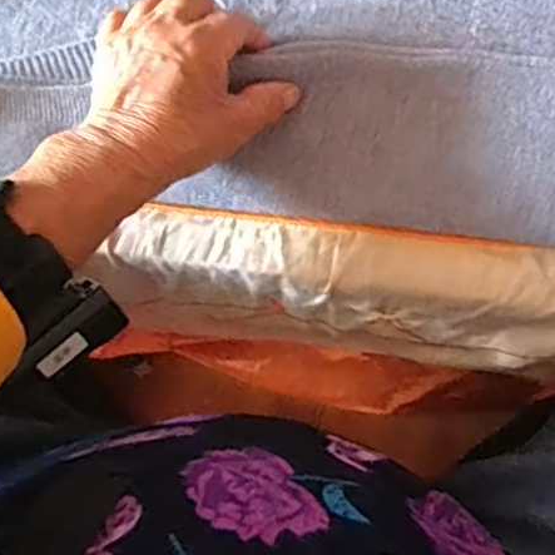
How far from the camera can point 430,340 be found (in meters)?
0.479

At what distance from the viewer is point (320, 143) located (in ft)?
1.347

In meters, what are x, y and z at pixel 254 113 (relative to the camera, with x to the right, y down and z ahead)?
(-0.011, -0.091, 0.383)

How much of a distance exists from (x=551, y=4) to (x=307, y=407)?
0.461 metres

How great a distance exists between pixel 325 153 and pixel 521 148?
116 millimetres

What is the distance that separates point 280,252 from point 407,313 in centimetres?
9.2

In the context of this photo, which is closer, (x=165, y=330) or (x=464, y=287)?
(x=464, y=287)

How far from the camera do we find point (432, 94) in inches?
15.76

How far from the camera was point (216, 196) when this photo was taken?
424mm

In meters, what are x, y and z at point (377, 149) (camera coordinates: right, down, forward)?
(0.060, -0.076, 0.406)

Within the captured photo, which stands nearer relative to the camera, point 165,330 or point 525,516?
point 525,516

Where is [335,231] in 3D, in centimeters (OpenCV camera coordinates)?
(3.6, -2.9, 41.7)

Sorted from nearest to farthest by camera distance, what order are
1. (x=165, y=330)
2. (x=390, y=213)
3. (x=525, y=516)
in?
(x=525, y=516)
(x=390, y=213)
(x=165, y=330)

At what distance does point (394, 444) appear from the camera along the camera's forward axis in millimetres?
719

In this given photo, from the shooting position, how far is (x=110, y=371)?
0.743 metres

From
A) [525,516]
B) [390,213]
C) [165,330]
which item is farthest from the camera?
[165,330]

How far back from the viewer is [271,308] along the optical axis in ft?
1.561

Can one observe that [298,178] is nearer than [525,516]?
No

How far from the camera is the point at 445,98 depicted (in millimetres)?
399

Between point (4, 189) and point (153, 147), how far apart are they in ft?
0.225

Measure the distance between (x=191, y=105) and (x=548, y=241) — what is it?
0.214 metres

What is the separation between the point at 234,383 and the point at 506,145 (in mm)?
421

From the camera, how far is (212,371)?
0.736m
